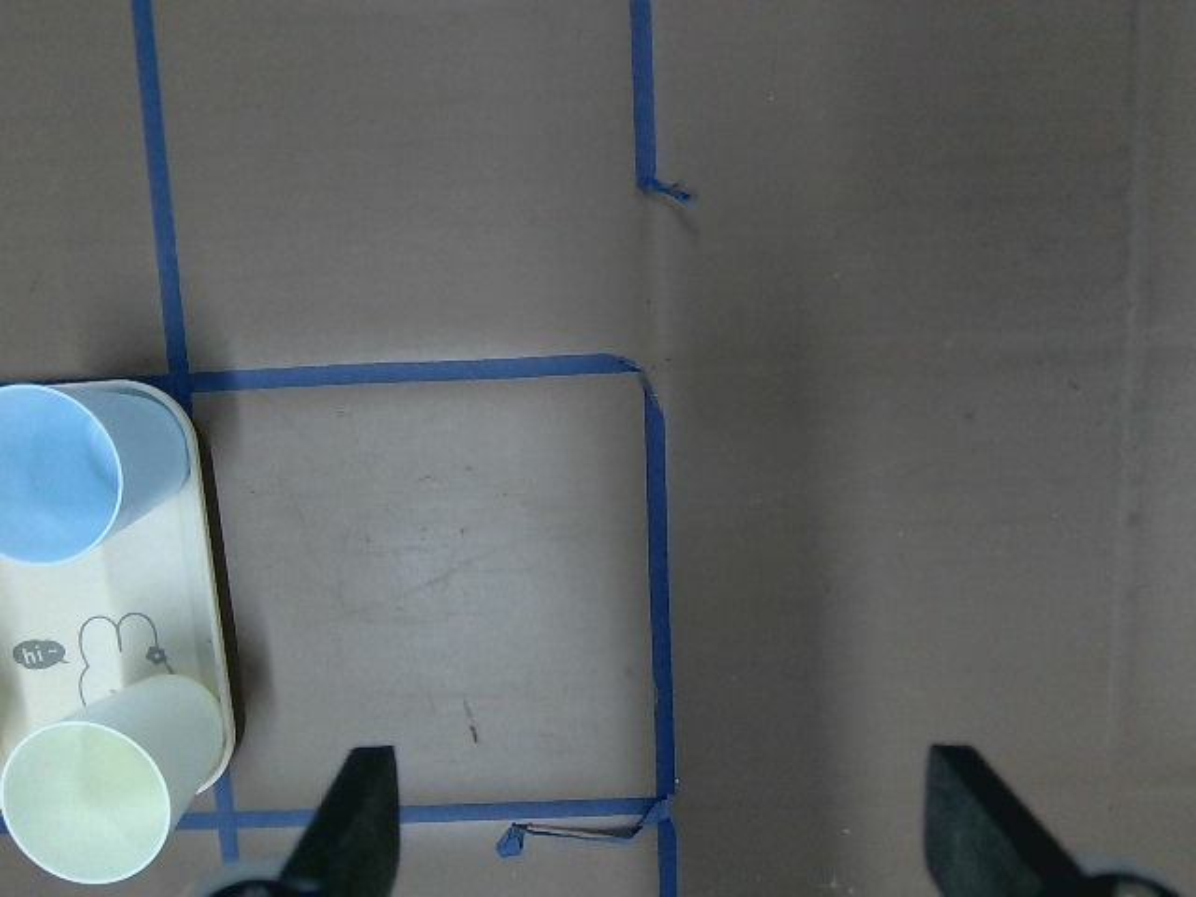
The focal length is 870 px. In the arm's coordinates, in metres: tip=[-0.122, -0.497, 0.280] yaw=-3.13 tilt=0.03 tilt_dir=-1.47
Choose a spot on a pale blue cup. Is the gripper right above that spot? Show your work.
Pale blue cup: pixel (94, 458)
Where the gripper would land: (632, 514)
Offset right in the picture ≈ -0.277 m
Offset up in the picture ≈ 0.035 m
Picture right, in the arm's axes = (cos(yaw), sin(yaw)) = (cos(-3.13), sin(-3.13)) = (-1.000, -0.012)
Picture up, in the arm's axes = (-sin(yaw), cos(yaw)) = (0.012, -1.000)
Move = offset right * picture right + offset up * picture up = -0.277 * (-1.000, -0.012) + 0.035 * (0.012, -1.000) = (0.277, -0.032) m
Target = tip + move = (-0.122, -0.497) + (0.277, -0.032) = (0.155, -0.529) m
Length of the move = sqrt(0.277^2 + (-0.032)^2) = 0.279 m
Lined up (within 0.02 m)? 0.279 >= 0.02, so no
